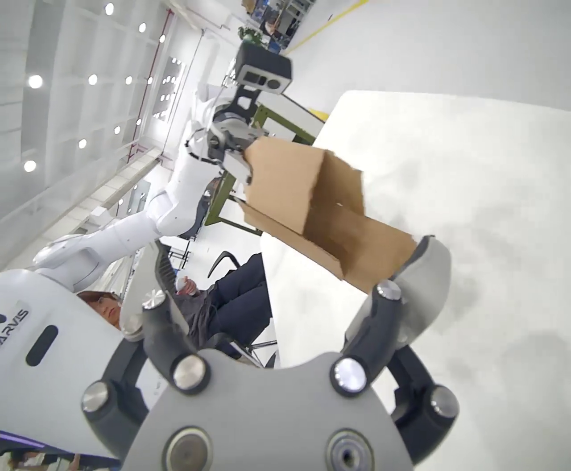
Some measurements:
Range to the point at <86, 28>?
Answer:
About 369.3 centimetres
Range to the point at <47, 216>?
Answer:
About 448.5 centimetres
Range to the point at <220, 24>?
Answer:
About 553.7 centimetres
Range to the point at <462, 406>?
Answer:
About 18.1 centimetres
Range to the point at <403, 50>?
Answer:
About 139.2 centimetres
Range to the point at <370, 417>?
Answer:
About 4.7 centimetres
